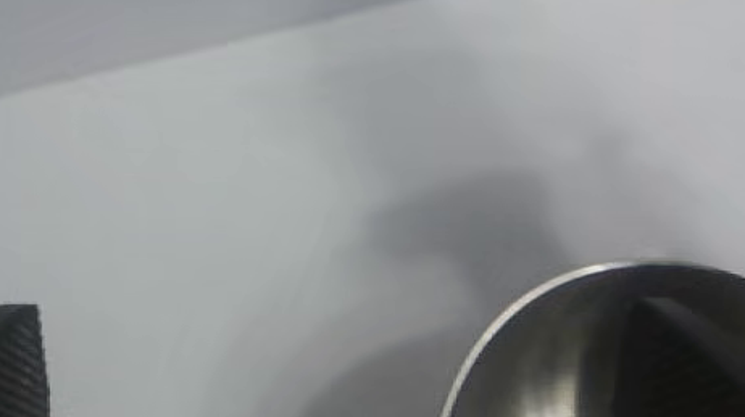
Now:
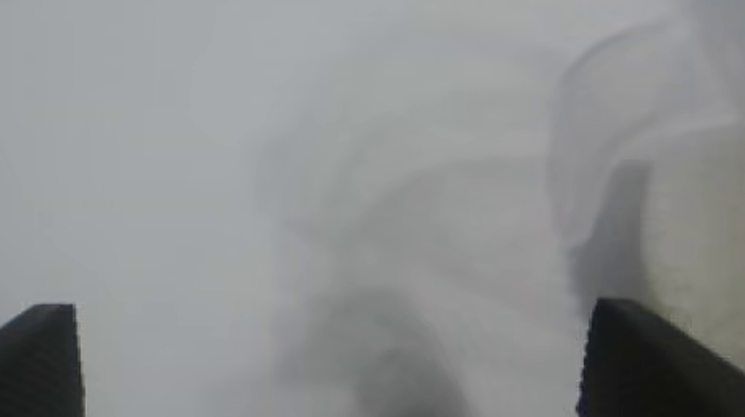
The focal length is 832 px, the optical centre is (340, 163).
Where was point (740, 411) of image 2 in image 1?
on the gripper
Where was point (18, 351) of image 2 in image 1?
on the gripper
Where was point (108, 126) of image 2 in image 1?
out of view
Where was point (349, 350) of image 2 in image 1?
out of view
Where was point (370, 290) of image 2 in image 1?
out of view
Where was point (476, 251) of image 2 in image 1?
out of view
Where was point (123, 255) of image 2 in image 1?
out of view
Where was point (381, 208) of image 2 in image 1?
out of view
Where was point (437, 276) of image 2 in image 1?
out of view
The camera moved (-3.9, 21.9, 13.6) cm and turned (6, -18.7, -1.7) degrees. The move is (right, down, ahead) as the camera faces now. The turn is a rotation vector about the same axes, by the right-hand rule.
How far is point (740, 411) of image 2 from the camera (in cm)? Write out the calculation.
In image 1: it moves with the camera, so can't triangulate
Depth ≈ 8.8 cm
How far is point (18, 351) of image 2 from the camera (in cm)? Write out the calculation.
In image 1: it moves with the camera, so can't triangulate
Depth ≈ 10.2 cm
